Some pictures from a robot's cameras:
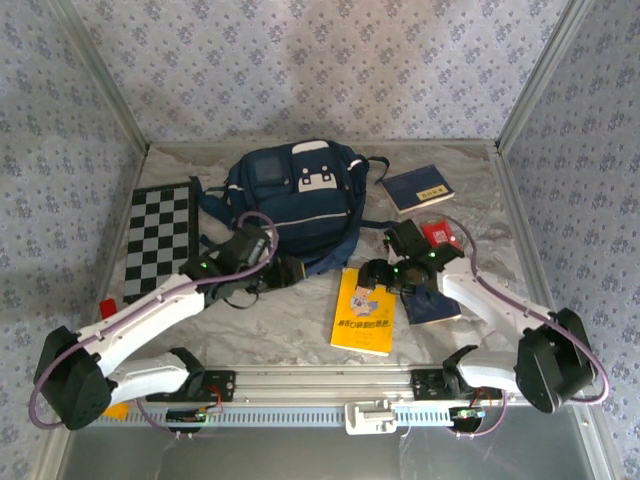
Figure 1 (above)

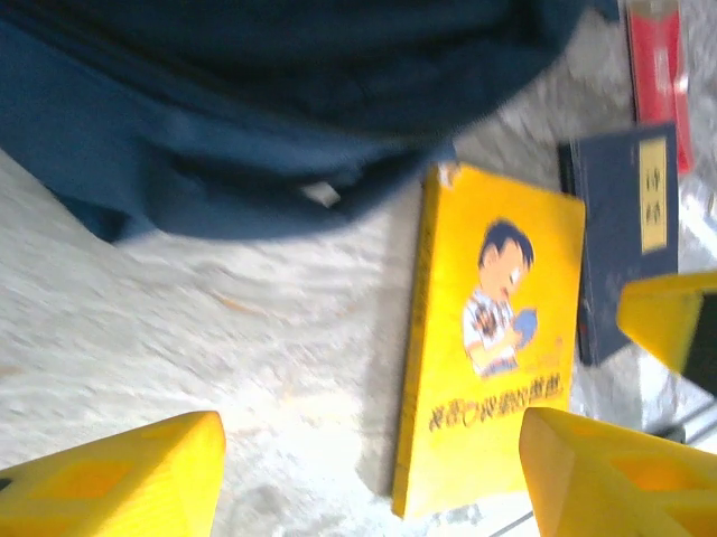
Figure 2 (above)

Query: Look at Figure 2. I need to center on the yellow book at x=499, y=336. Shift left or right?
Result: Right.
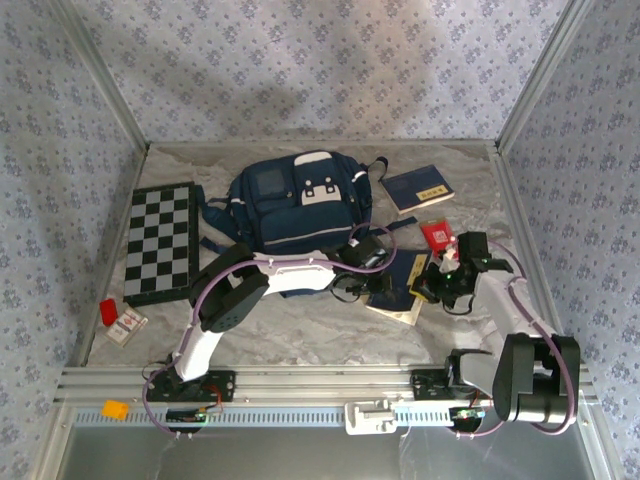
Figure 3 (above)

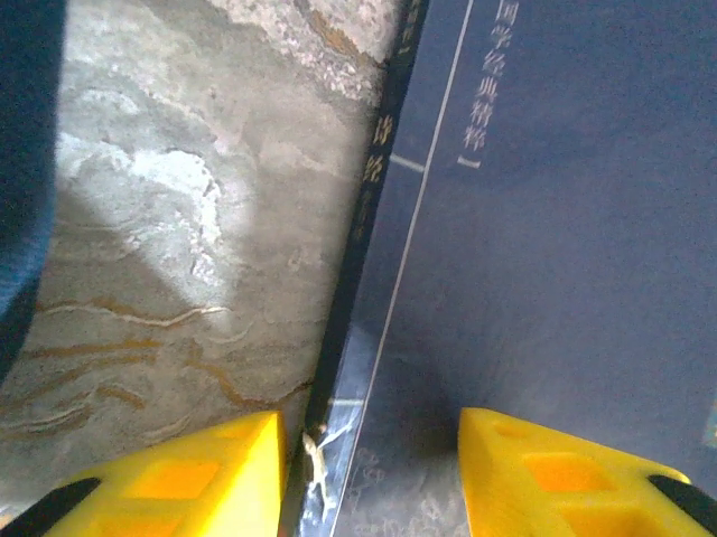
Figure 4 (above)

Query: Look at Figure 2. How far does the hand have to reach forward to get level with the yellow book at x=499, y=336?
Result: 17.3 centimetres.
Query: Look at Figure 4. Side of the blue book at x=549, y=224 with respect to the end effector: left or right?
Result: Right.
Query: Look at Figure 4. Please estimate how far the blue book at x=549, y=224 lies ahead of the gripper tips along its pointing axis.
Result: 3.2 centimetres.
